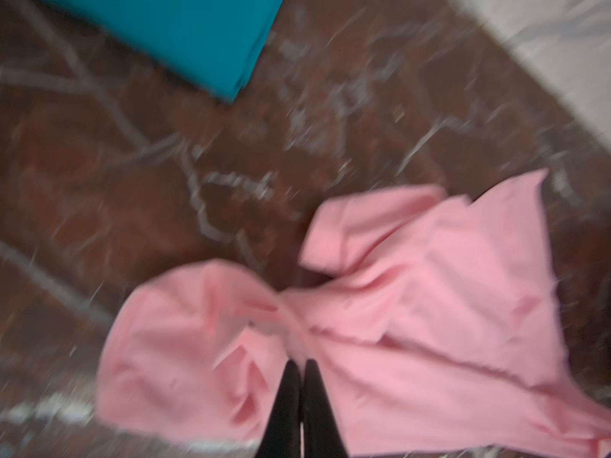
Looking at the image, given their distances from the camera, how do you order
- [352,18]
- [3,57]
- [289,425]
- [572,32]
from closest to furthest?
[289,425]
[3,57]
[352,18]
[572,32]

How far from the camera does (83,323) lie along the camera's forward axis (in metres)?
0.175

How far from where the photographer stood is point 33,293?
0.166 metres

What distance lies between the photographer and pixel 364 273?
0.764ft

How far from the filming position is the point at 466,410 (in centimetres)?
28.8

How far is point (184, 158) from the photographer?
198 millimetres

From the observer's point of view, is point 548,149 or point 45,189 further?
point 548,149

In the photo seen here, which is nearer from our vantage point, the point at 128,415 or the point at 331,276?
the point at 128,415

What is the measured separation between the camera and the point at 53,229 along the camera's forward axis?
170mm

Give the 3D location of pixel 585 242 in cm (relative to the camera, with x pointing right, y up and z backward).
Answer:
(41.0, -1.8, -38.2)

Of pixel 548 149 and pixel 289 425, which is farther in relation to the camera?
pixel 548 149

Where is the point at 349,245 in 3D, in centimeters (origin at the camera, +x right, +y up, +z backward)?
(3.9, -1.3, -23.0)

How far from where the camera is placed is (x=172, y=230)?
195mm

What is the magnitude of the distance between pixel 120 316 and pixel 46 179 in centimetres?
9.8

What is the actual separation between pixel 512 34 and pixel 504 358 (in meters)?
0.390

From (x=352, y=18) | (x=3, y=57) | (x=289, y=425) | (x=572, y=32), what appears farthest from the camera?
(x=572, y=32)

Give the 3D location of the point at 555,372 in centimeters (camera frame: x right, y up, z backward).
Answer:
(33.1, -17.7, -34.4)

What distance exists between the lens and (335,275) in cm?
23.9

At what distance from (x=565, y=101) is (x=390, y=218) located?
349 mm

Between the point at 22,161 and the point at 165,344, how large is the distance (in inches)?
5.71

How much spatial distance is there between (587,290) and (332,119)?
1.484 feet

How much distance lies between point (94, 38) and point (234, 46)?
9.7 centimetres

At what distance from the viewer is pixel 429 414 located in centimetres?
26.9
